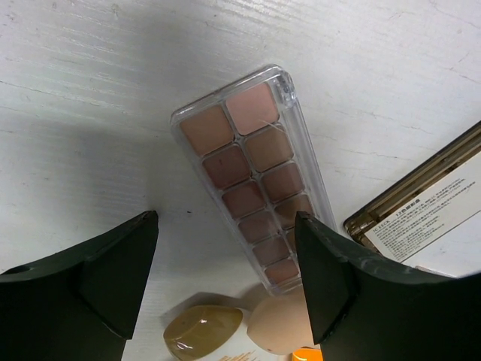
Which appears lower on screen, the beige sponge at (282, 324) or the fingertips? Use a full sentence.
The beige sponge at (282, 324) is lower in the photo.
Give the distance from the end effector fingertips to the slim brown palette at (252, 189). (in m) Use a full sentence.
From the end effector fingertips to the slim brown palette at (252, 189) it is 0.020m.
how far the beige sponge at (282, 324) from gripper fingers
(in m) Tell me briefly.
Distance from the fingertips to the beige sponge at (282, 324): 0.075m.
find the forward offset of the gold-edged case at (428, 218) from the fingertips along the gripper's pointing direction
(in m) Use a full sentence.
Looking down the gripper's axis, the fingertips are behind the gold-edged case at (428, 218) by 0.012m.
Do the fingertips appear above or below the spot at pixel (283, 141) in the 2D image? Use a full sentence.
In the 2D image, the fingertips are below the spot at pixel (283, 141).
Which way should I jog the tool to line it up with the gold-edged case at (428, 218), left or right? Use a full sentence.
Relative to my fingers, the gold-edged case at (428, 218) is on my right.
